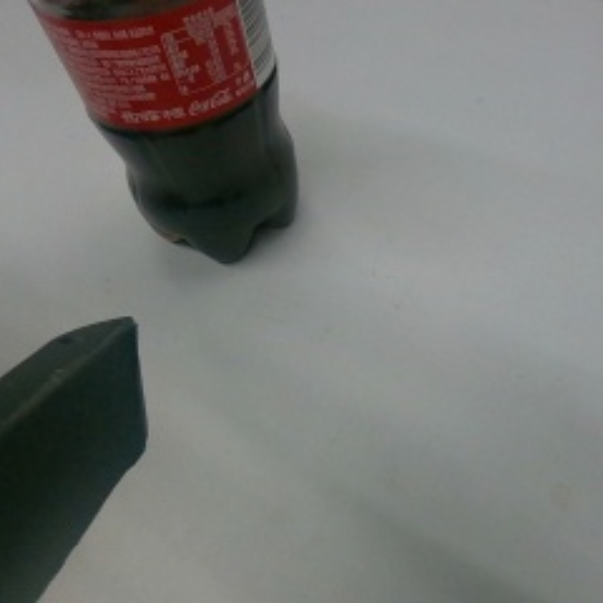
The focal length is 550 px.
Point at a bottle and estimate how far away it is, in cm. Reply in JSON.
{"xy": [202, 124], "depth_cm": 15.6}
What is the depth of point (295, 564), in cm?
14.3
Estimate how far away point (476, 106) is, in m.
0.250
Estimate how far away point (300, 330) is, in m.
0.186
